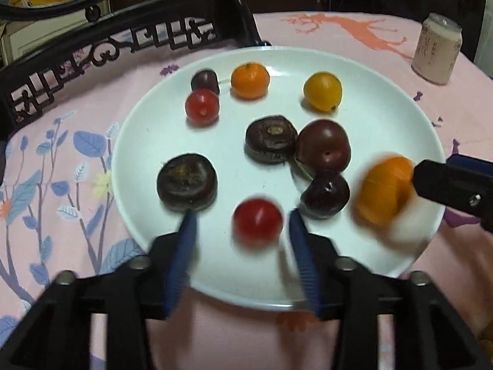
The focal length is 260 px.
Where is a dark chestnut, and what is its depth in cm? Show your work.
Pixel: (186, 180)
Endpoints: (157, 181), (217, 181)
Size in pixels = 217 - 157 = 60 px
True size ~ 3.9 cm
Depth = focal length * true size / size in pixels = 260 * 3.9 / 60 = 16.9 cm
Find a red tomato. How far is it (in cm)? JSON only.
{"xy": [258, 218], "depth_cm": 13.0}
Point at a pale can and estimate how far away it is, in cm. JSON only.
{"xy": [440, 42], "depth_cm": 23.9}
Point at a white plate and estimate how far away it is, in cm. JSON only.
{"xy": [381, 120], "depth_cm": 21.3}
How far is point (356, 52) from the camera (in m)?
0.328
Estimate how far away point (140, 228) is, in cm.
13.1
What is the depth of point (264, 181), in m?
0.183
